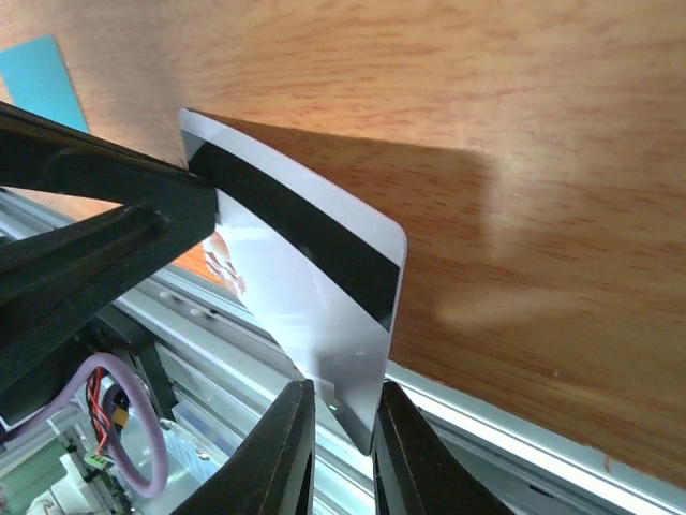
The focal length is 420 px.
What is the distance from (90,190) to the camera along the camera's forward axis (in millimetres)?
87

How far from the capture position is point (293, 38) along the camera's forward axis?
8.0cm

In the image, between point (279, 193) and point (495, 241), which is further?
point (279, 193)

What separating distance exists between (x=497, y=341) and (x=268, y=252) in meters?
0.06

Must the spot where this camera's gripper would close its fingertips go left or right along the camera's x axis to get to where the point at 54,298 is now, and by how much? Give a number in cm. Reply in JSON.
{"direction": "left", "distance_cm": 6.1}

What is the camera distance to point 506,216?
0.219ft

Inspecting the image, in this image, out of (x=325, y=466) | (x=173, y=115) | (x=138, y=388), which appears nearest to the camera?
(x=173, y=115)

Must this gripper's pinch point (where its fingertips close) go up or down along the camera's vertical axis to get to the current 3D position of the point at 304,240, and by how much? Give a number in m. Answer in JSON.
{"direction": "up", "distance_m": 0.037}

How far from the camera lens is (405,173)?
0.249 feet

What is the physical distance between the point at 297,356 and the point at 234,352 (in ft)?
0.23

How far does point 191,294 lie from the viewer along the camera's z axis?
212 mm

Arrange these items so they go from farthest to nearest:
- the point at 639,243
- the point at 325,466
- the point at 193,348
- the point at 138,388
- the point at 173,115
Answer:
1. the point at 138,388
2. the point at 193,348
3. the point at 325,466
4. the point at 173,115
5. the point at 639,243

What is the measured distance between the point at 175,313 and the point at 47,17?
13.0cm

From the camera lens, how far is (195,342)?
186 mm

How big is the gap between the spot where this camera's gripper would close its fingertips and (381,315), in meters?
0.02

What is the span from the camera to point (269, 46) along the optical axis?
84mm

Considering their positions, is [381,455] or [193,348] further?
[193,348]

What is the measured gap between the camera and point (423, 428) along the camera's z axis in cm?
7.0

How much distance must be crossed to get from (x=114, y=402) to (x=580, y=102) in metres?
0.28

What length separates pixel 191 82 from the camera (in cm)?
10.7

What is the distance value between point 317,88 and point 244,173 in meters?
0.03

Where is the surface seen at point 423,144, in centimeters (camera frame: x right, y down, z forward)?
(1.4, -1.9, 7.1)

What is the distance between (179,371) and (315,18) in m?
0.19

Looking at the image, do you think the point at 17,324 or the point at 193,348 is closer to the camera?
the point at 17,324

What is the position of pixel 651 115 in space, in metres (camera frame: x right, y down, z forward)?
(0.037, -0.017, 0.050)

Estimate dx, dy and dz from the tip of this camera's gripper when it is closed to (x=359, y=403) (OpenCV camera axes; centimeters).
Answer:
(0.4, 0.1, 0.3)

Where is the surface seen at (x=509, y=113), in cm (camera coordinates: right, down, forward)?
(2.4, -2.0, 6.0)
